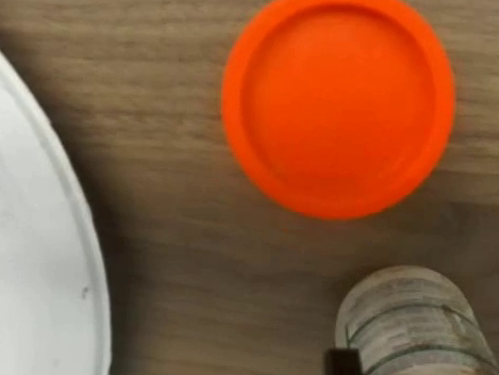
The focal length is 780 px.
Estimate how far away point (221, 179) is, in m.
0.23
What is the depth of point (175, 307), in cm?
24.4
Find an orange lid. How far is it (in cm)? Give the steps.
Position in the image: (339, 82)
Edge pixels: (221, 100), (453, 100)
Size in the image = 453 - 221 = 232 px
True size: about 5.0 cm
Distance from the camera = focal length * true size / size in the image = 780 * 5.0 / 232 = 16.8 cm
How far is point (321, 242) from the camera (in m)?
0.24
